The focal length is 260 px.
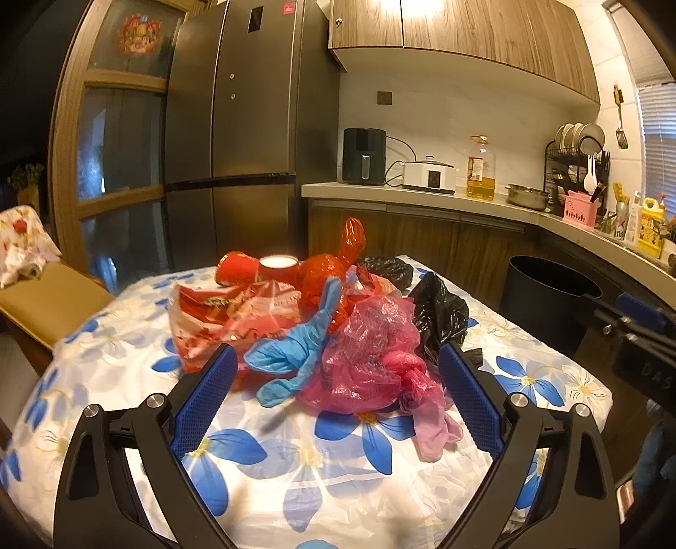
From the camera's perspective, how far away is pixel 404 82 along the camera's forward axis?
3.876 feet

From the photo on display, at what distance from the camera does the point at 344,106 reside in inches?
51.97

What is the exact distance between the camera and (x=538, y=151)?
109.2 centimetres

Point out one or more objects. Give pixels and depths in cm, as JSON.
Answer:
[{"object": "pink glove", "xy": [430, 422], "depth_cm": 19.4}, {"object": "flower-print tablecloth", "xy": [295, 464], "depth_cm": 15.6}, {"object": "crumpled pink bag", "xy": [367, 362], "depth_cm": 21.0}, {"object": "blue glove", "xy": [295, 350], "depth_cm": 21.5}, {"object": "fridge", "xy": [232, 126], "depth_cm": 84.5}, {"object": "red-white snack wrapper", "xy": [220, 320], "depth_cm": 23.2}]

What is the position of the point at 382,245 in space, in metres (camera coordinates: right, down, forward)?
(0.184, -0.122, 1.017)

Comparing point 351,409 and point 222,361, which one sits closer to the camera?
point 222,361

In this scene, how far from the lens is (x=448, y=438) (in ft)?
0.595

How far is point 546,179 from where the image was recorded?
111.7 cm

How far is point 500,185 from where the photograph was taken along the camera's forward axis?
125.0cm

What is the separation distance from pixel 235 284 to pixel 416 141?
1334 millimetres

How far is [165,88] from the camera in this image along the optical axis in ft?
2.798

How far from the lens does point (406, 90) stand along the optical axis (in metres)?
1.199

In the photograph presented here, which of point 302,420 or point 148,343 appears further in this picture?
point 148,343

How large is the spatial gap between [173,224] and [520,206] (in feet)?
5.821

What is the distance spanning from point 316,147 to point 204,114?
0.536m

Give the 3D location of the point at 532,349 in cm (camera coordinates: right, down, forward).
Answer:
(28.5, 10.6, 28.9)

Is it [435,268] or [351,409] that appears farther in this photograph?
[435,268]

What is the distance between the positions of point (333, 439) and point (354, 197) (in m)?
0.897
